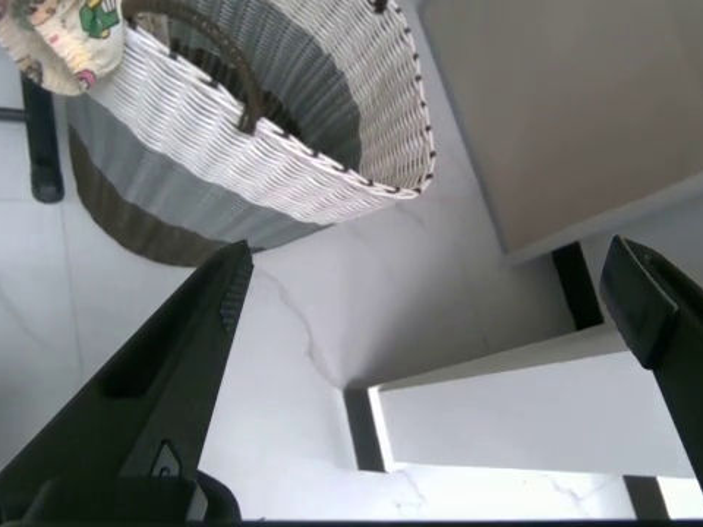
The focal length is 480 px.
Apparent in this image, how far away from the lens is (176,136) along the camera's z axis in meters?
0.502

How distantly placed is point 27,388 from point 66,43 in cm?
50.7

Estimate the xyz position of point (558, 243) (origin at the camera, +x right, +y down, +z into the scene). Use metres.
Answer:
(0.513, -0.050, 1.143)

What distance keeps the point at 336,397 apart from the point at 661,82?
0.927 meters

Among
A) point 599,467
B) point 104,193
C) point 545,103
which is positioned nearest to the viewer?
point 599,467

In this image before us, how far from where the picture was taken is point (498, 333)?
118.9 cm

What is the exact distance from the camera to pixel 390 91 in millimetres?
653

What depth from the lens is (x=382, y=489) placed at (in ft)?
3.015

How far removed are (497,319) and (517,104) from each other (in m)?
0.557

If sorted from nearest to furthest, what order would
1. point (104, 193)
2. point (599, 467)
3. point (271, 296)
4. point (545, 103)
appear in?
point (599, 467), point (104, 193), point (271, 296), point (545, 103)

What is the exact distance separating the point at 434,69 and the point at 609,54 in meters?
0.498

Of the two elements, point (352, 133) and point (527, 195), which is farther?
point (527, 195)

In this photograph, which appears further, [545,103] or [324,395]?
[545,103]

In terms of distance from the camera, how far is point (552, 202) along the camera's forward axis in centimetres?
115.1

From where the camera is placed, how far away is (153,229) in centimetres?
70.0

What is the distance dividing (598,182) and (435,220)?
389mm

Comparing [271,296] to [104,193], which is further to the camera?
[271,296]

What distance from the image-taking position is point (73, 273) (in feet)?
2.486

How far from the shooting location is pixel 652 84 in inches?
37.35

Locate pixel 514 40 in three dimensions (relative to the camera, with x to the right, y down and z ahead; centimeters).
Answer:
(41.7, -57.2, 118.2)

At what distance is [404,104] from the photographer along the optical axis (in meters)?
0.624

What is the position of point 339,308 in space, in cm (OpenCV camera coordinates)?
(-2.5, 9.0, 97.4)

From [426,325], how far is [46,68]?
837 millimetres
